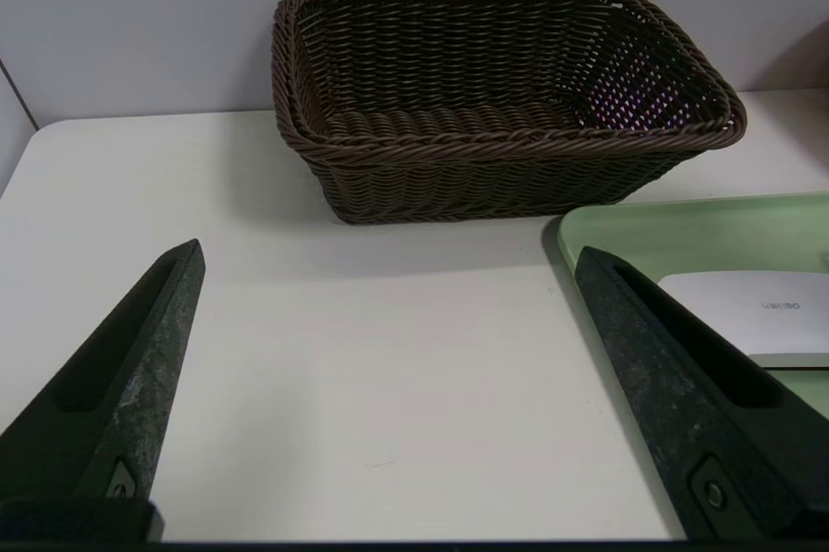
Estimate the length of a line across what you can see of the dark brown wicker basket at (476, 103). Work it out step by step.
Physical size: about 29.3 cm
Opposite edges: (275, 107), (742, 107)
Size in the image = 742 - 275 = 467 px
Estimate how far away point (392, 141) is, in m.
0.291
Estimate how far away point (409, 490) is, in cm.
26.3
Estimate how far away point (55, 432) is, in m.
0.069
